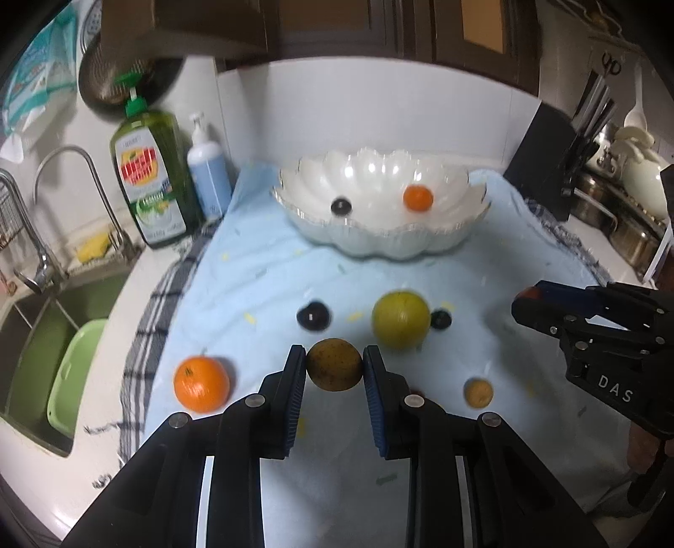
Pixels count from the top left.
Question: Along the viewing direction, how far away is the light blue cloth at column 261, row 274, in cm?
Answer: 27.9 cm

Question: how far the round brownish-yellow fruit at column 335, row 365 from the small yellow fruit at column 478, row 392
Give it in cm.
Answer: 12.2 cm

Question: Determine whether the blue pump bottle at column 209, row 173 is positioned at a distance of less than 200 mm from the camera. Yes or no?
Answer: no

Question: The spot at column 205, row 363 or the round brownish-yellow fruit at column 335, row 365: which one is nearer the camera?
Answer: the round brownish-yellow fruit at column 335, row 365

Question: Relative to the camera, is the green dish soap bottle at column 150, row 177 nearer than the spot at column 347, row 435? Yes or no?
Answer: no

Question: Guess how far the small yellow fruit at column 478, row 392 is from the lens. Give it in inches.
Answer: 6.1 in

